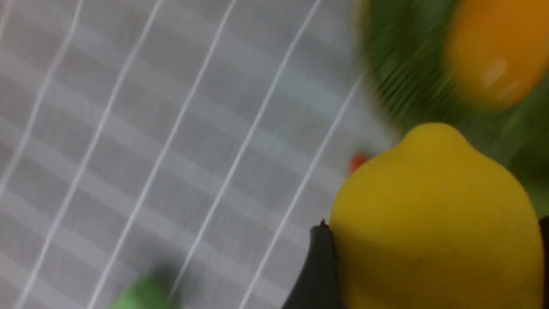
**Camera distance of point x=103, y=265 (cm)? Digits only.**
28.7

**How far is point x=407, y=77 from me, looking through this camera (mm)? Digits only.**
247

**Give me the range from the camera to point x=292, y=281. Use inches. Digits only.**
10.6

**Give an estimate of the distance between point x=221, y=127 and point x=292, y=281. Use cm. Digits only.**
11.8

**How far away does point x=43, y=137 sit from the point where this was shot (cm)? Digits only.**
29.3

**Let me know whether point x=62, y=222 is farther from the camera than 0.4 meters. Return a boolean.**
false

